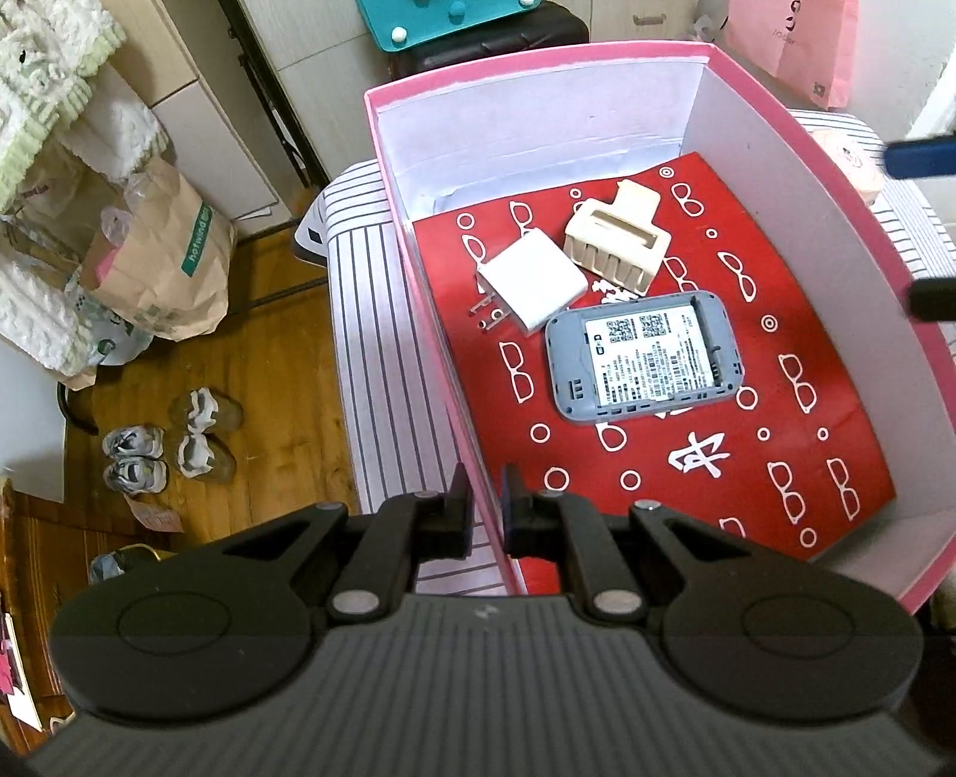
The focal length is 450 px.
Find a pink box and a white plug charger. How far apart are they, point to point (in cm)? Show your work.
Pink box: at (705, 51), depth ≈ 19.0 cm
White plug charger: at (531, 285), depth ≈ 22.2 cm
Difference in the image plane ≈ 18.4 cm
Depth difference = 22.2 - 19.0 = 3.2 cm
Straight-line distance = √(difference in the image plane² + depth difference²) = √(18.4² + 3.2²) = 18.7 cm
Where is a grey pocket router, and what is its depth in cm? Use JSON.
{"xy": [646, 357], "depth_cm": 21.7}
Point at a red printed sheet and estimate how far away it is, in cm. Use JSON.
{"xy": [824, 453], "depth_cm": 17.8}
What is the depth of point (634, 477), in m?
0.204
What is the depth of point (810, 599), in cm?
4.9
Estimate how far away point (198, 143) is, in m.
0.804
